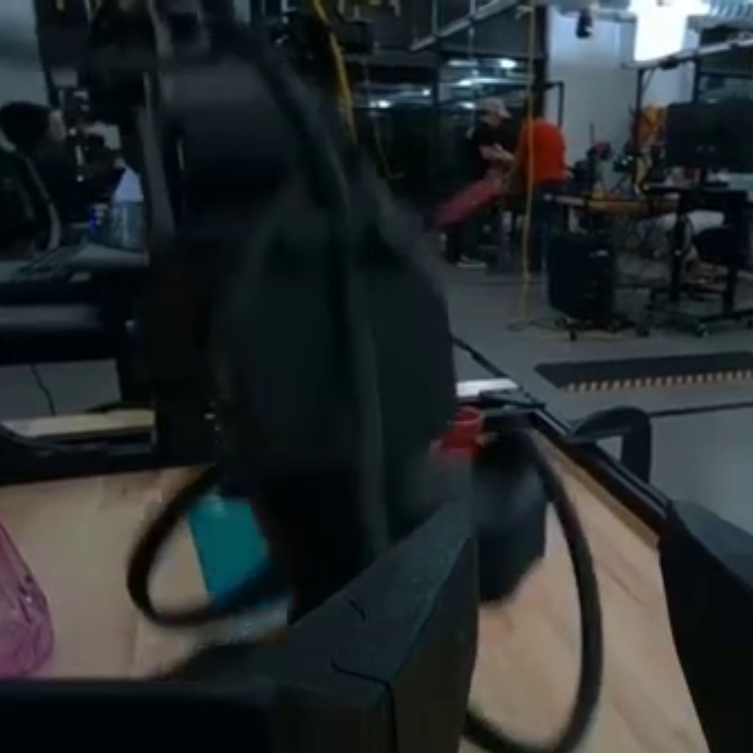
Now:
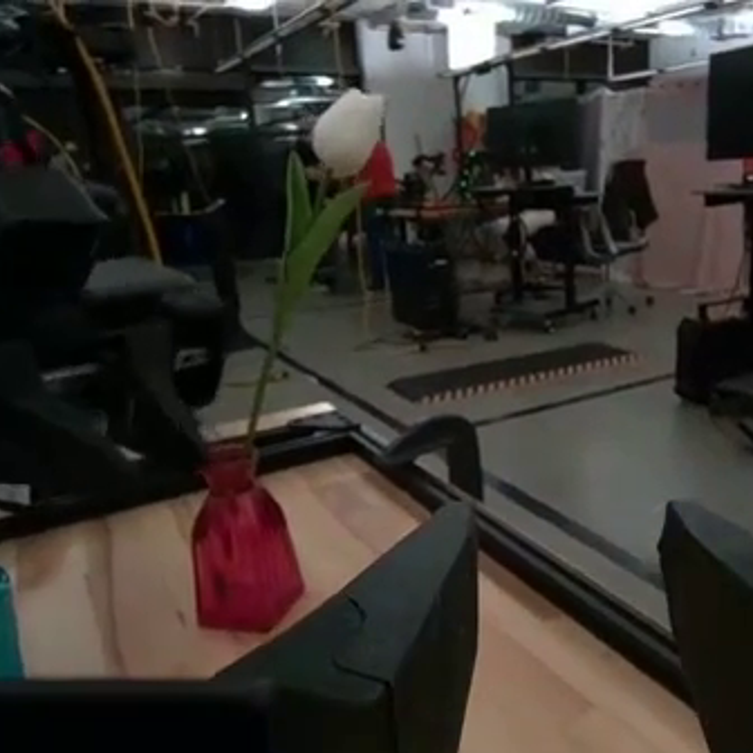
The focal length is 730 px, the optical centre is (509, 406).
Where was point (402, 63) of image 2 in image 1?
[587, 51]
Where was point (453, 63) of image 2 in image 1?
[639, 55]
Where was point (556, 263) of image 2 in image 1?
[718, 266]
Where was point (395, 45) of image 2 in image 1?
[583, 33]
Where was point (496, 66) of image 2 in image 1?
[683, 61]
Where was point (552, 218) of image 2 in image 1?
[720, 221]
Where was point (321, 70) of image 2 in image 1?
[508, 53]
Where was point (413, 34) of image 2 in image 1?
[602, 23]
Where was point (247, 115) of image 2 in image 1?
[430, 92]
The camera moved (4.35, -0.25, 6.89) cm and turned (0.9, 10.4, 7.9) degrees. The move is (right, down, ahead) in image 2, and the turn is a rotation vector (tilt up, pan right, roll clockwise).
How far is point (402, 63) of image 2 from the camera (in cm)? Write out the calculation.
Same point in image 1: (587, 51)
Lens distortion: small
Corrected for the turn = (587, 51) rotated by (-0.9, -10.4, -7.9) degrees = (406, 66)
Parallax in x = 406 - 402 = 4 px, too small to triangulate
Depth ≈ 530.4 cm
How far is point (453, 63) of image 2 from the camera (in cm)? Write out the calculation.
Same point in image 1: (639, 55)
Lens distortion: small
Corrected for the turn = (639, 55) rotated by (-0.9, -10.4, -7.9) degrees = (457, 67)
Parallax in x = 457 - 453 = 4 px, too small to triangulate
Depth ≈ 536.1 cm
